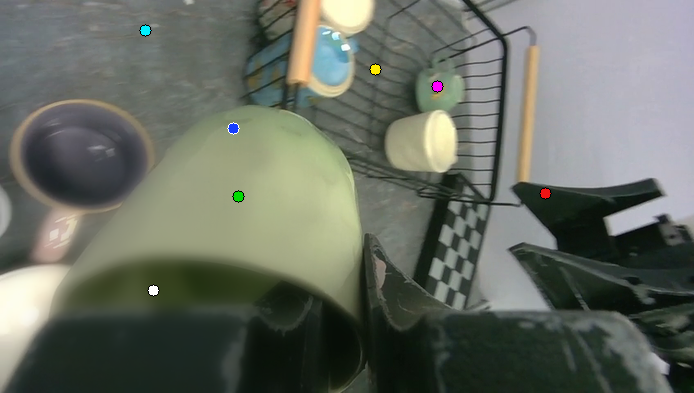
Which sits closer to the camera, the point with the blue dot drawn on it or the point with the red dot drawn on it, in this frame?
The point with the blue dot drawn on it.
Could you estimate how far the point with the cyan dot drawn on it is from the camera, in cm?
39.3 cm.
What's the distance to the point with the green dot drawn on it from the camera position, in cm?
9.3 cm.
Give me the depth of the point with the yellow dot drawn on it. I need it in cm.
63.0 cm.
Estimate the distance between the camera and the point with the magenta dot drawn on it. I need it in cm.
63.6 cm.
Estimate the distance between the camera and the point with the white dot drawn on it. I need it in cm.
13.3 cm.
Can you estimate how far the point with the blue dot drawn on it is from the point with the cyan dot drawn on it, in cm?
37.1 cm.
